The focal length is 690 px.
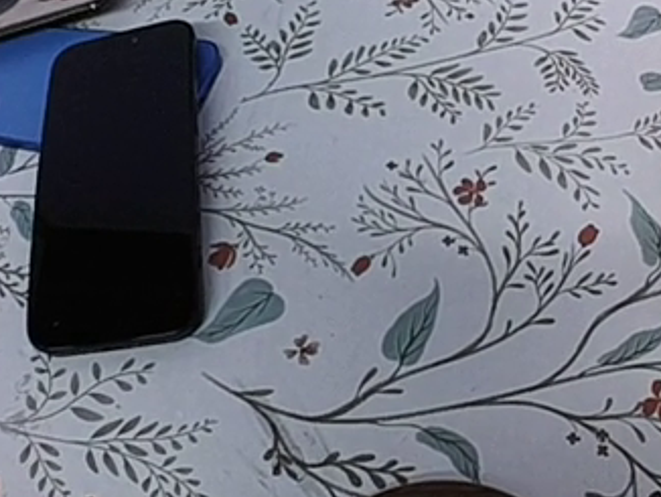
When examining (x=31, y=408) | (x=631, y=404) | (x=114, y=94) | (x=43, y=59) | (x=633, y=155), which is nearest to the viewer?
(x=631, y=404)

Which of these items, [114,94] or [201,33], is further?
[201,33]

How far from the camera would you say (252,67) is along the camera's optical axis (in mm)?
303

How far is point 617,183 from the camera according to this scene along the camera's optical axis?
0.252 meters

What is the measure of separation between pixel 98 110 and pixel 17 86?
63 millimetres

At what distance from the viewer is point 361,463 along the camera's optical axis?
21.5cm

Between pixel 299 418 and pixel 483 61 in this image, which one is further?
pixel 483 61

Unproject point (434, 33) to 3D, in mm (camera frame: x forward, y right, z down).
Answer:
(301, 47, -97)

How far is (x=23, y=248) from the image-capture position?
10.67 inches

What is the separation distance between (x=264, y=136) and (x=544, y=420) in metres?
0.157

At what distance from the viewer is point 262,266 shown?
0.832 feet

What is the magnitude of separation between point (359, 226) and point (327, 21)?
0.113 m

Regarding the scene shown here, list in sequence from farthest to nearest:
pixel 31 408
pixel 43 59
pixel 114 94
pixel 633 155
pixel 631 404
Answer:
1. pixel 43 59
2. pixel 114 94
3. pixel 633 155
4. pixel 31 408
5. pixel 631 404

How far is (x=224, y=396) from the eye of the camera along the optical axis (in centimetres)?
23.1

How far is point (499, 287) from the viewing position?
9.37 inches

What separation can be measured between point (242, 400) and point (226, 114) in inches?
4.94

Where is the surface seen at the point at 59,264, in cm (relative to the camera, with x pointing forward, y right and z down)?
(25.3, -10.4, 0.7)

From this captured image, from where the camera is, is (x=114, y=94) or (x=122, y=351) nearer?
(x=122, y=351)

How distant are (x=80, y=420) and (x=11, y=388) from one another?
0.110 ft

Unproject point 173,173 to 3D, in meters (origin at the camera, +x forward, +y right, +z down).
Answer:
(0.263, -0.061, -0.028)

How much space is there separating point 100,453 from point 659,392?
0.192 metres

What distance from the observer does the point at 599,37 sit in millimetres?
290

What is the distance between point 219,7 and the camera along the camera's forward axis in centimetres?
32.7
